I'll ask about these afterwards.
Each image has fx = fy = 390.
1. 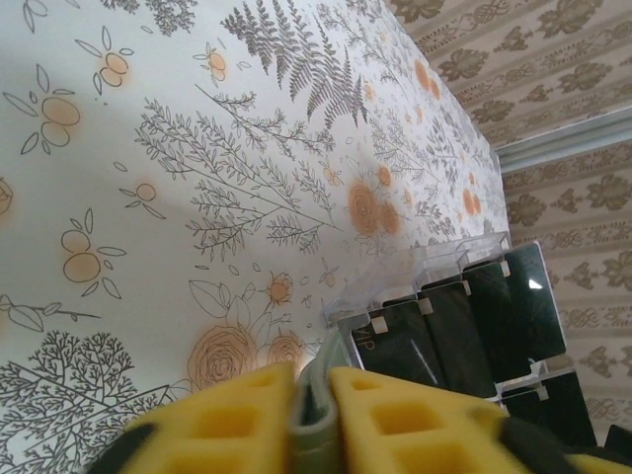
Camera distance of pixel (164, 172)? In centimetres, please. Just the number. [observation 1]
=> 18
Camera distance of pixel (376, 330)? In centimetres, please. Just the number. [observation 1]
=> 25
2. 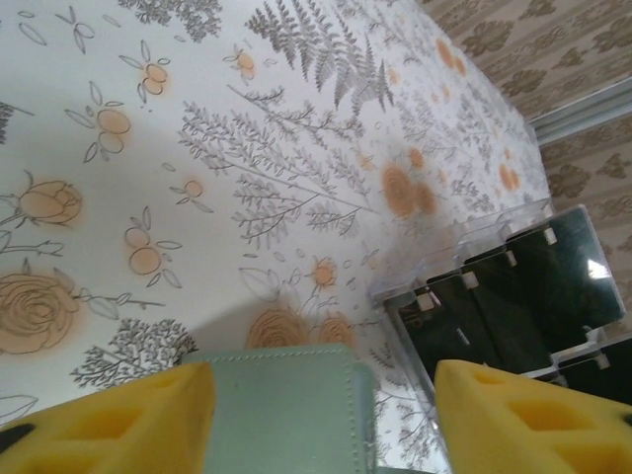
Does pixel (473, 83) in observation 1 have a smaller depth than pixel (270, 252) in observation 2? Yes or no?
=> no
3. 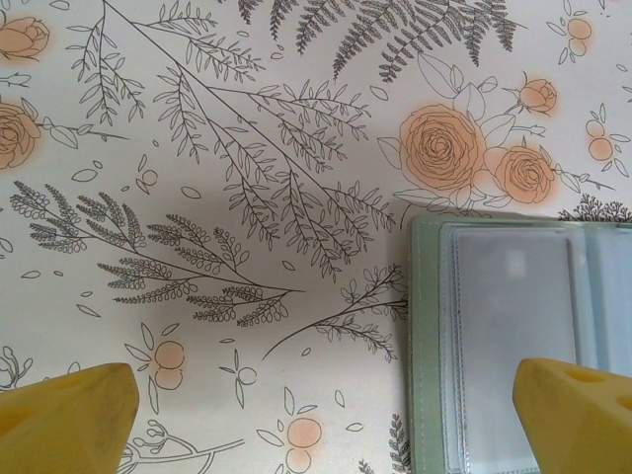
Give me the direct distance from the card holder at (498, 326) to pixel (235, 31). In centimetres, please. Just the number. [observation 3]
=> 16
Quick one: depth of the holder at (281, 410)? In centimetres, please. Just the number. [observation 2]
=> 14
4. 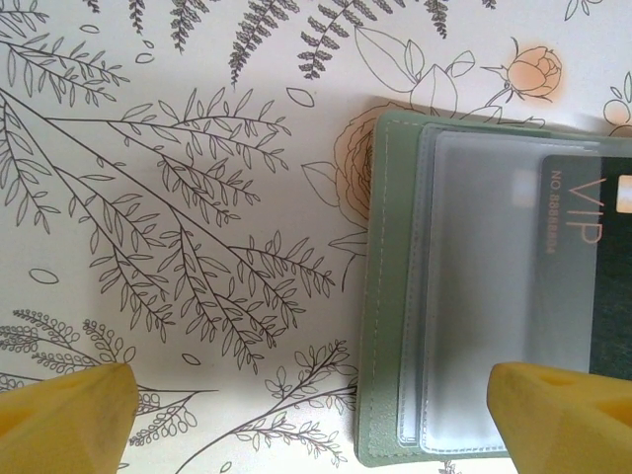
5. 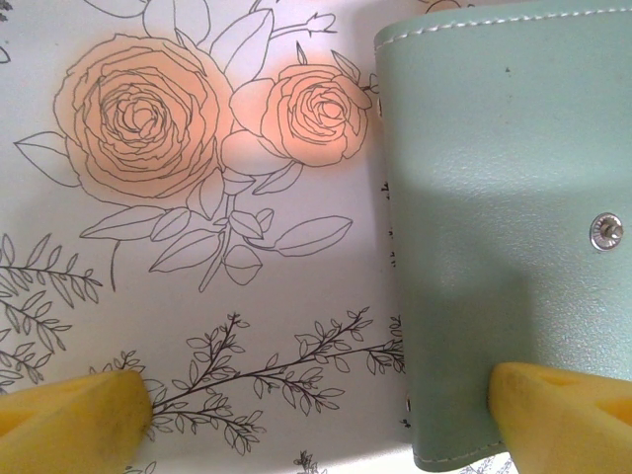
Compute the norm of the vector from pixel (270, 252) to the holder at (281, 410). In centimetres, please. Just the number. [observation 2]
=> 9
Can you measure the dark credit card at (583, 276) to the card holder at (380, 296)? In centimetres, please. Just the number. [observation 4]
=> 6
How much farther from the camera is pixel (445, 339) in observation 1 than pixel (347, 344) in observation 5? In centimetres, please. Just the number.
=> 15
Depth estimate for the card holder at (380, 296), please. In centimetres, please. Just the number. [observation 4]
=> 11
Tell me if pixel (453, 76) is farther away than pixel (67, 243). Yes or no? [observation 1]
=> yes
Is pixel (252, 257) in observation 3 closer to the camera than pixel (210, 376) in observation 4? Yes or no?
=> no
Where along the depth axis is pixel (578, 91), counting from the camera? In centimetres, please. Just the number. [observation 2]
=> 67
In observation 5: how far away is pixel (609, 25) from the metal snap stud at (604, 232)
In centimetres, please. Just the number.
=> 5
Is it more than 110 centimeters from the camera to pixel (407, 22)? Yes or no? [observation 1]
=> no
